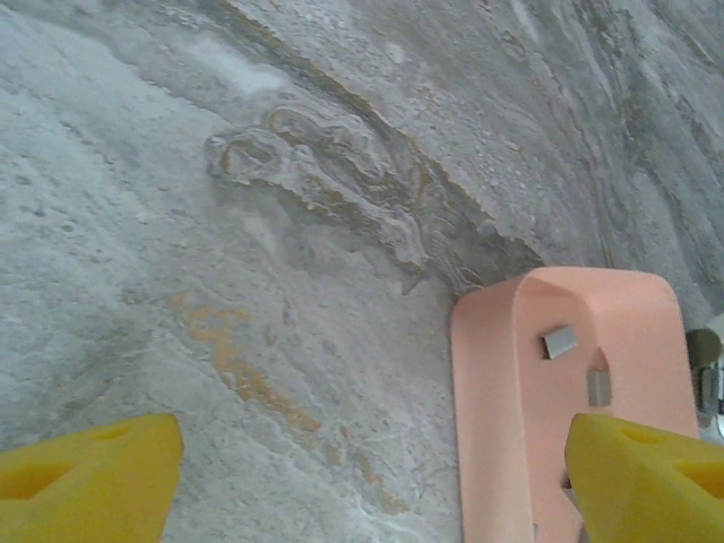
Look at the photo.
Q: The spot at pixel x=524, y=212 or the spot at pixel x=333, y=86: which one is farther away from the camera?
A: the spot at pixel x=524, y=212
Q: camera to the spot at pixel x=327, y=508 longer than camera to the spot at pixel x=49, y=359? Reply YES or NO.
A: YES
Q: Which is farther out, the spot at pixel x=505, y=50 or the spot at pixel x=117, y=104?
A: the spot at pixel x=505, y=50
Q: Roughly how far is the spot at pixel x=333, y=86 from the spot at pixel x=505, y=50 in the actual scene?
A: about 0.127 m
